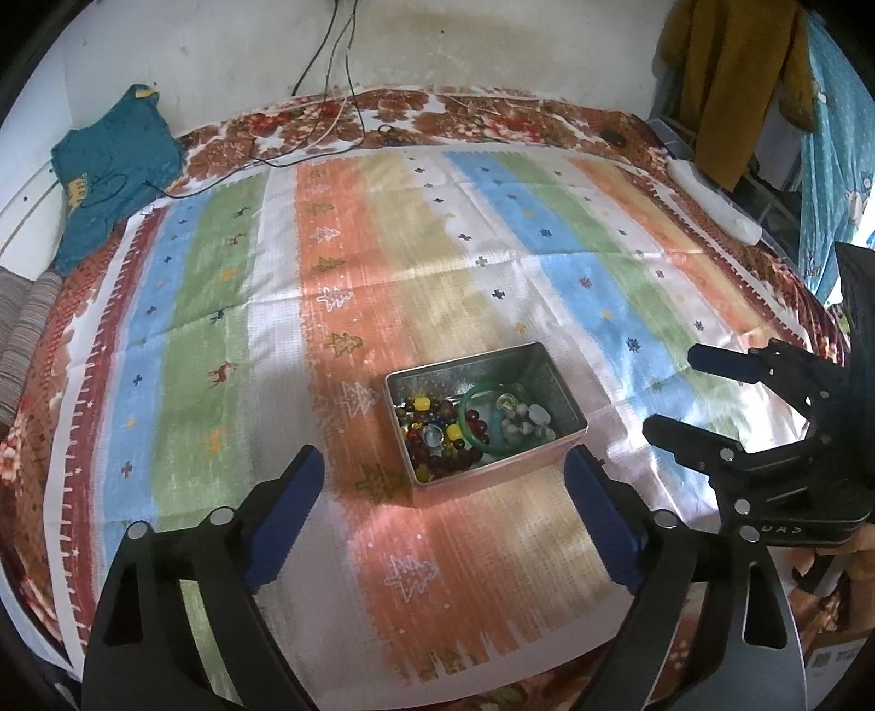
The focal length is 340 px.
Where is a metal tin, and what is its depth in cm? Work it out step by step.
Position in the image: (553, 378)
Edge pixels: (403, 439), (572, 394)
Span in the image = sqrt((572 - 403)**2 + (439 - 394)**2) = 175 px
True span ~ 14.9 cm
Distance = focal length * true span / span in the image = 340 * 14.9 / 175 = 28.9 cm
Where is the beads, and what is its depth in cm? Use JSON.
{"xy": [437, 438], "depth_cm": 28.8}
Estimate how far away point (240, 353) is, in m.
0.32
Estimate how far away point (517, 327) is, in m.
0.38
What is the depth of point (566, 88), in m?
0.84
